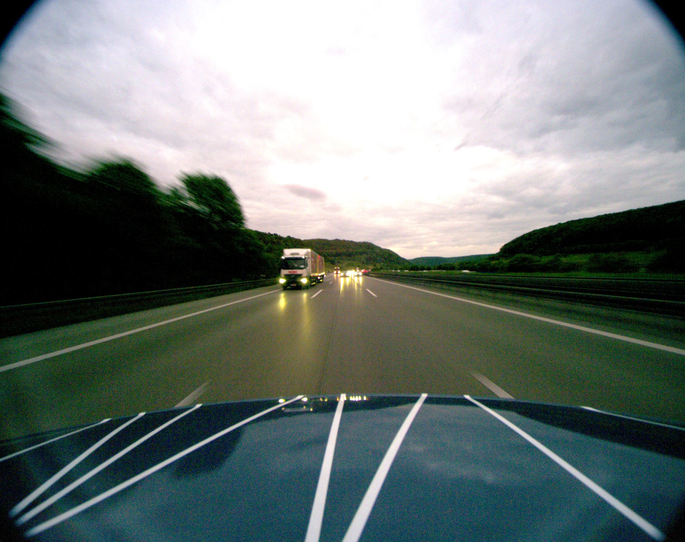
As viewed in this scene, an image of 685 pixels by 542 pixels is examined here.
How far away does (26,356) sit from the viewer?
5.19 m

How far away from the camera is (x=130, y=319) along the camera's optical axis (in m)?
9.19

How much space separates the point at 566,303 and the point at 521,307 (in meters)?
2.30

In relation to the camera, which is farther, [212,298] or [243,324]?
[212,298]

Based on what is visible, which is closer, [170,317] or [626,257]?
[170,317]

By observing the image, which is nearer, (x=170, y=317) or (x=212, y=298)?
(x=170, y=317)

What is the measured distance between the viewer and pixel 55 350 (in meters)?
5.59

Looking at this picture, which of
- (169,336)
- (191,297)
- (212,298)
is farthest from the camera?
(191,297)

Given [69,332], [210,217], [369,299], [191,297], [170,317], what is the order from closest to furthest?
[69,332] < [170,317] < [369,299] < [191,297] < [210,217]

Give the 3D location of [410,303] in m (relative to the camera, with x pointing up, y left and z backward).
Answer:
(-1.49, -3.34, -11.96)

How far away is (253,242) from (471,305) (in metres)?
30.1

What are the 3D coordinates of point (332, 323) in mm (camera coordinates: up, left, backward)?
(-1589, 361, -7784)

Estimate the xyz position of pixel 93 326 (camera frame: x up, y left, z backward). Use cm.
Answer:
(-176, 838, -804)

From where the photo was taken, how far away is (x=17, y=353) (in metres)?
5.41

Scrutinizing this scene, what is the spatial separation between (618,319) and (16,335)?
58.5ft

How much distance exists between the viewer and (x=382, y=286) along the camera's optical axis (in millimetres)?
24829

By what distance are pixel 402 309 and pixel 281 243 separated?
49359 millimetres

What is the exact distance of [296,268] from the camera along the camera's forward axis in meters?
20.9

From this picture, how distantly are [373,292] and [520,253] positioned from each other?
79.0 m

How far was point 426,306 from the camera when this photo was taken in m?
10.9

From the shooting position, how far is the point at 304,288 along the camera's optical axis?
23.6 m

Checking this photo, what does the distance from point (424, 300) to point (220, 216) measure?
2359 centimetres

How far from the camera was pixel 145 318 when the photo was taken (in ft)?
30.3
